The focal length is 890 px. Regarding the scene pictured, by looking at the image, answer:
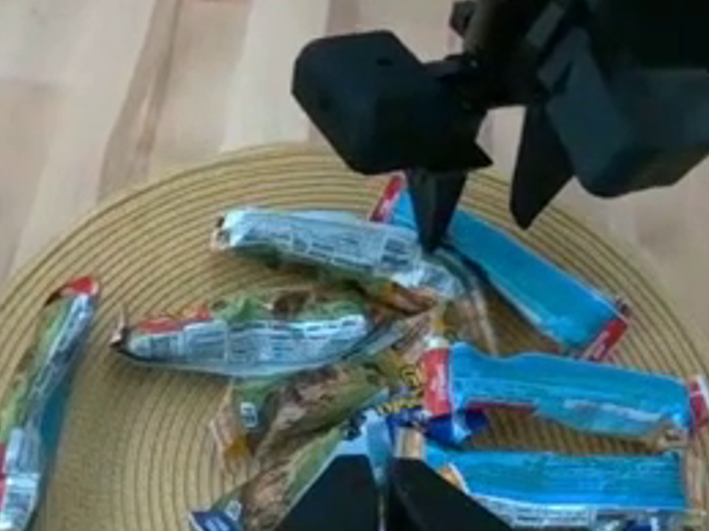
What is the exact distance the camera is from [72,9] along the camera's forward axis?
51.2 cm

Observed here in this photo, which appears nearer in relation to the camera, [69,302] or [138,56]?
[69,302]

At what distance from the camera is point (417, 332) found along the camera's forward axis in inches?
15.53

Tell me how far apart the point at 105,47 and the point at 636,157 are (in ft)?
1.036

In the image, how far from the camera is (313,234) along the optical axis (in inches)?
16.30

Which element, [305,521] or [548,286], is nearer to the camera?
[305,521]

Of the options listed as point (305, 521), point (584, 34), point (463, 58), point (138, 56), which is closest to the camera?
point (305, 521)

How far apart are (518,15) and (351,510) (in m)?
0.273

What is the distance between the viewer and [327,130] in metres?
0.330

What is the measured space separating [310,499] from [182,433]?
0.302 meters

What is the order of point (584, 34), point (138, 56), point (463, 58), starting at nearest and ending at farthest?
point (584, 34)
point (463, 58)
point (138, 56)

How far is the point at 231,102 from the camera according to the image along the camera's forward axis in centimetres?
48.5

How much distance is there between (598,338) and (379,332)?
99mm

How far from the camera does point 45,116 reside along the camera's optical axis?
46.9 cm

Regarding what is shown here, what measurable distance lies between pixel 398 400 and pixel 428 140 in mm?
110

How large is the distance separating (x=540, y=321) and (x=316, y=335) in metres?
0.104

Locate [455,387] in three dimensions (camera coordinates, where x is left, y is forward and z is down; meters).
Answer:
(-0.041, 0.367, 0.051)

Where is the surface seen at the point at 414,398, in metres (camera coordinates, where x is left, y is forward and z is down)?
(-0.025, 0.374, 0.056)

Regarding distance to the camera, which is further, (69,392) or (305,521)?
(69,392)

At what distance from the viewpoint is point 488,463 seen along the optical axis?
364 mm

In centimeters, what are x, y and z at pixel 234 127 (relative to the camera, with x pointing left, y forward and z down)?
(6.5, 47.6, -7.3)

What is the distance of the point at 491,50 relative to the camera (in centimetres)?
34.3

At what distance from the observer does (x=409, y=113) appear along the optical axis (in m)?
0.323
